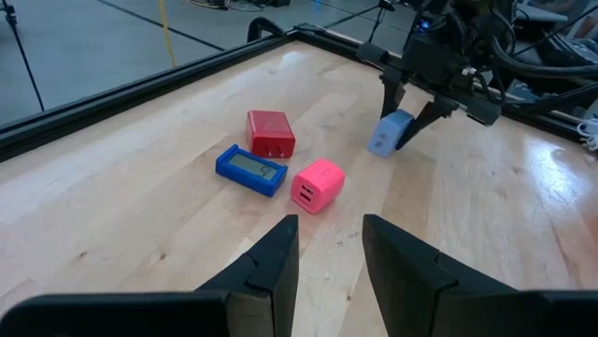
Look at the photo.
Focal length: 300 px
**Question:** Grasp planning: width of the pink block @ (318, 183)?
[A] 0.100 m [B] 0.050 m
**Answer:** B

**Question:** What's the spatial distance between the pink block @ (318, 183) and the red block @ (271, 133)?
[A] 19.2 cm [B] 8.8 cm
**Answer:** B

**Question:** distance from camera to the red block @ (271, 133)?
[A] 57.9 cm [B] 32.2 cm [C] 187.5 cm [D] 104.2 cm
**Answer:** B

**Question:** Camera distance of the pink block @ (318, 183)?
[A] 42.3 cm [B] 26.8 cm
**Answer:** B

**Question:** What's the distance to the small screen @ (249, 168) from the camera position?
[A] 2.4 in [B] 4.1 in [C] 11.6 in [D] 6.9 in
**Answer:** C

